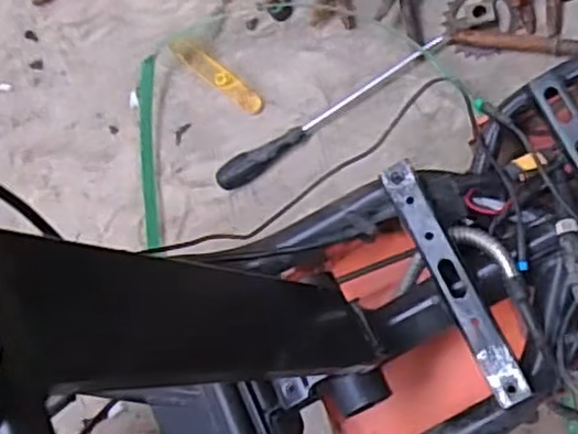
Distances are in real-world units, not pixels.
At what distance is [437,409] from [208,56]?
0.584 m

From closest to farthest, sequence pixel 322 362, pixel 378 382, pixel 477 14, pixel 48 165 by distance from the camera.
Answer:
1. pixel 378 382
2. pixel 322 362
3. pixel 477 14
4. pixel 48 165

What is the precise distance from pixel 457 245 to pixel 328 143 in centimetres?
41.4

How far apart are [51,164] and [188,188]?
23.2 centimetres

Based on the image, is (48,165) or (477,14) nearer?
(477,14)

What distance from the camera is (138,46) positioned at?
3.459 ft

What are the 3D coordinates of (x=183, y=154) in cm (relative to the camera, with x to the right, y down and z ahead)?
(-13.1, -7.7, 99.7)

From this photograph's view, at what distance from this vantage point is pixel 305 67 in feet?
3.123

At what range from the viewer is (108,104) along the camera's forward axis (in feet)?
3.482

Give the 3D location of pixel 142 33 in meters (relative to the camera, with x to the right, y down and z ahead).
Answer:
(-0.188, -0.240, 1.057)

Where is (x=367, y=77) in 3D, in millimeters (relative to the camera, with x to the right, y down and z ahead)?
(96, -167, 915)

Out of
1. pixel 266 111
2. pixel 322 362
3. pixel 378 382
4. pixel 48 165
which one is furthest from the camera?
pixel 48 165

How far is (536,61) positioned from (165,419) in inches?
21.96

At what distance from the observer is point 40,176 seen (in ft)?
3.585

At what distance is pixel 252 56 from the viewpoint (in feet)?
3.221

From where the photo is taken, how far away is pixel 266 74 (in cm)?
96.9

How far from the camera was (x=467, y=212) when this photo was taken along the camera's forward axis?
53.7 centimetres

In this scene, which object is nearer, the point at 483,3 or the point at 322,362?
the point at 322,362

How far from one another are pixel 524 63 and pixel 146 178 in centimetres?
48.6

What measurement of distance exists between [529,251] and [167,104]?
2.004 ft

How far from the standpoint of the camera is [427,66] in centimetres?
89.1

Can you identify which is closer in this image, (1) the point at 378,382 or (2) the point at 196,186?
(1) the point at 378,382

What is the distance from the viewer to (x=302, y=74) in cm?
95.2
